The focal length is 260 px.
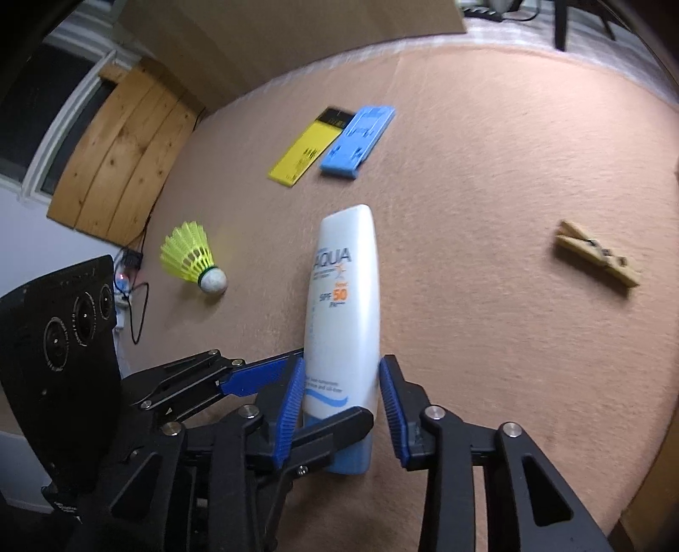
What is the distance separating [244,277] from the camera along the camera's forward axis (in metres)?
0.23

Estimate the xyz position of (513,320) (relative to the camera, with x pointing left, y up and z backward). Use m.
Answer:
(-0.089, -0.013, -0.112)

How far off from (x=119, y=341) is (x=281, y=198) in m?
0.58

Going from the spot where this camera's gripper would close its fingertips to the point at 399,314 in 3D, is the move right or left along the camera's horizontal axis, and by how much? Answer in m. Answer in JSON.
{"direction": "right", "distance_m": 0.033}

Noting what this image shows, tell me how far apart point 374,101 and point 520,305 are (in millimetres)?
214

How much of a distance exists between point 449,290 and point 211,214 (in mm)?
292

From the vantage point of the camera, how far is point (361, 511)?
12.5 cm

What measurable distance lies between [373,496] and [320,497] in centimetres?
4.2

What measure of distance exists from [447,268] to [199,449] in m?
0.14

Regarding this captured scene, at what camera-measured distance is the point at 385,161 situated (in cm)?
17.5

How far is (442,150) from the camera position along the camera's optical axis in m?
0.15

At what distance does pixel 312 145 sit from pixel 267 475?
25.2 centimetres

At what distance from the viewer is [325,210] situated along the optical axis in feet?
0.63

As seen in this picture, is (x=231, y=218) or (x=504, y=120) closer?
(x=504, y=120)

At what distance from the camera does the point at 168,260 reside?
21.8 cm

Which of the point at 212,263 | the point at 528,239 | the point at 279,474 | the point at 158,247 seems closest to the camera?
the point at 279,474

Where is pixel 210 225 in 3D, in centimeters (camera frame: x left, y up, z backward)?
(16.1, 8.5, -28.7)

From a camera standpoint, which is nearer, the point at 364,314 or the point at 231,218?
the point at 364,314

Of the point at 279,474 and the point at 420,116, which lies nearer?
the point at 279,474

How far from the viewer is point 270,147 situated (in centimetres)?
26.0

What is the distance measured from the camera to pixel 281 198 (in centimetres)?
22.4

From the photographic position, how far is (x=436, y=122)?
6.23 inches

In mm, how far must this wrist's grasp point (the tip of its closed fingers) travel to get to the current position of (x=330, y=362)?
12

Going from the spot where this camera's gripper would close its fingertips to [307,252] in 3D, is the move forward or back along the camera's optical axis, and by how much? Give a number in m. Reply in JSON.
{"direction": "forward", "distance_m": 0.062}

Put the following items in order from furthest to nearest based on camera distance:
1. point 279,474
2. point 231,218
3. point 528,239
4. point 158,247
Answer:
point 158,247 > point 231,218 > point 528,239 > point 279,474

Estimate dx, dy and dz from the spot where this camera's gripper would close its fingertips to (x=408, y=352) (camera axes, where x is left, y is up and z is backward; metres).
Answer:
(-0.036, 0.005, -0.010)

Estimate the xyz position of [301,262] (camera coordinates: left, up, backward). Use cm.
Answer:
(2.8, 2.4, -19.2)
